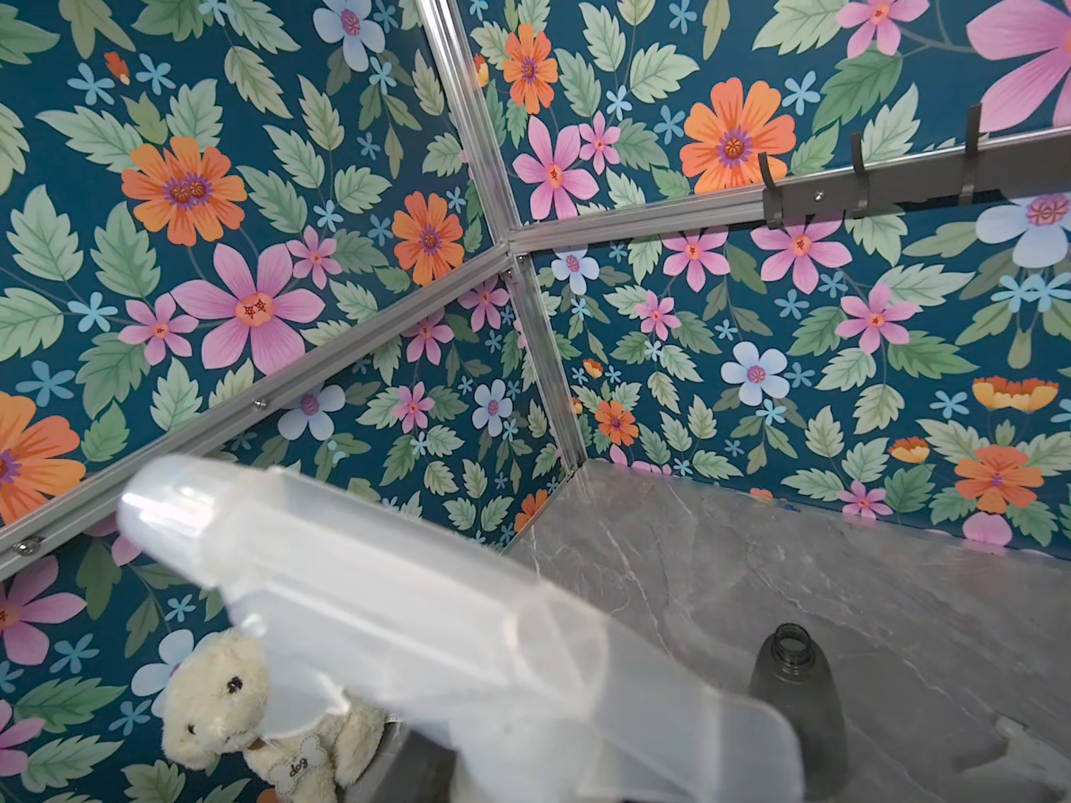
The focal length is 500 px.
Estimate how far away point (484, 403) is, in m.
0.812
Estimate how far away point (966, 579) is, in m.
0.530
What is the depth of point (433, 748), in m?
0.074
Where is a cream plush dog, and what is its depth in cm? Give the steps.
Pixel: (220, 686)
Opposite edges: (176, 670), (348, 785)
Apparent size = √((348 - 176)² + (785 - 670)²) = 207 px
True size ≈ 21.7 cm
Distance = focal length × true size / apparent size = 500 × 21.7 / 207 = 52.4 cm
